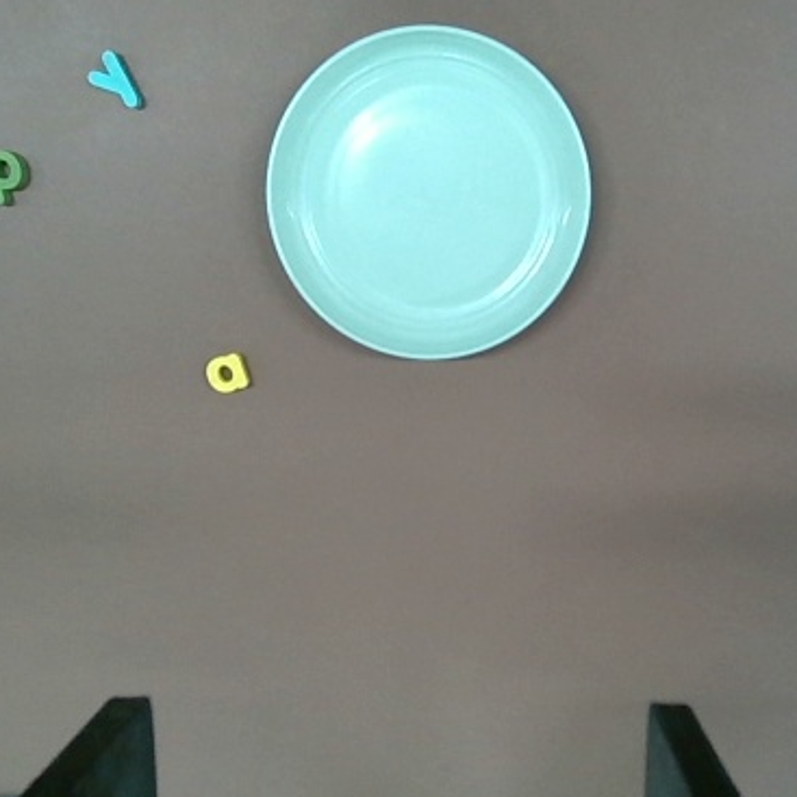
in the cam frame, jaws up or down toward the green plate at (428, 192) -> up
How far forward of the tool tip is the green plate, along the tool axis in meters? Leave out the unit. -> 0.389
